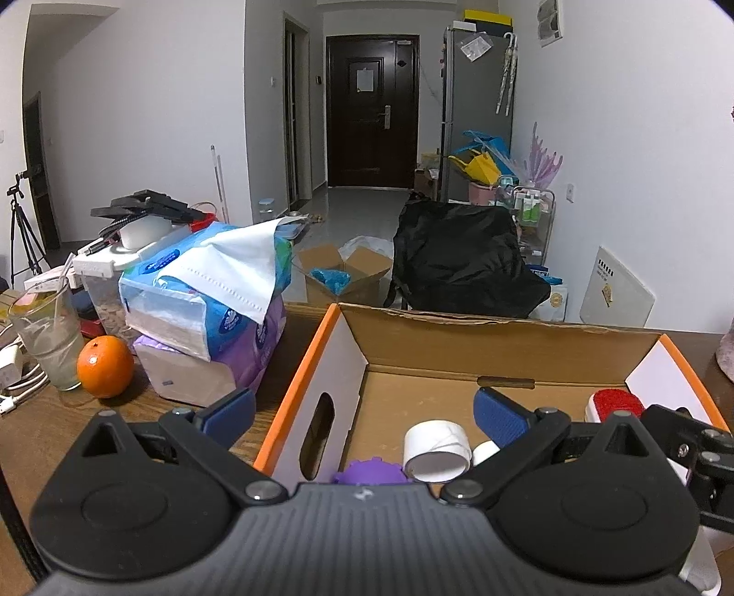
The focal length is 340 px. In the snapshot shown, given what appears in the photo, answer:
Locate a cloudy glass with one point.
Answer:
(48, 341)

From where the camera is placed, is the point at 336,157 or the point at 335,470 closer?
the point at 335,470

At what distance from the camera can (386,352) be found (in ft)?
1.008

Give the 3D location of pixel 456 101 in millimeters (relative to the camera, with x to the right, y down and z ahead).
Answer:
(707, -1596, 2272)

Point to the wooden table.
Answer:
(41, 440)

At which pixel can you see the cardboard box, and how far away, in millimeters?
(458, 348), 293 millimeters

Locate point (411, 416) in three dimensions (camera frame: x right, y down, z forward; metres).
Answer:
(0.038, 0.091, 0.272)

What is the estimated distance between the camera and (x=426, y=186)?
3841 mm

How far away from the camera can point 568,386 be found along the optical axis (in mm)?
291

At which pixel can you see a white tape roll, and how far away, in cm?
(438,444), 19.8 cm

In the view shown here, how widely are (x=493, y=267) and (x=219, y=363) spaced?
1.235 m

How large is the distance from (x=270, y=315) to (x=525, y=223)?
1.626 m

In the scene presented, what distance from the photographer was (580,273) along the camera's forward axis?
4.297 ft

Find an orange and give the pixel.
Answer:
[105, 372]

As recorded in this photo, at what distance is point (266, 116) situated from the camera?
2460mm

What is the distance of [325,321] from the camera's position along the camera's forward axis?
262 millimetres

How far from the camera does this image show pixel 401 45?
334.6cm

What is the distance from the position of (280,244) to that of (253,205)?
8.013ft

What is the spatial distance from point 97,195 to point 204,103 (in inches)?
60.23

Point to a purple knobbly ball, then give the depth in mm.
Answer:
(369, 472), 205 mm

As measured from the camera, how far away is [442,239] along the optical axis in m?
1.306

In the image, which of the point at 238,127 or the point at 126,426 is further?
the point at 238,127

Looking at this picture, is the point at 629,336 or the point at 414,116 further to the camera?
the point at 414,116
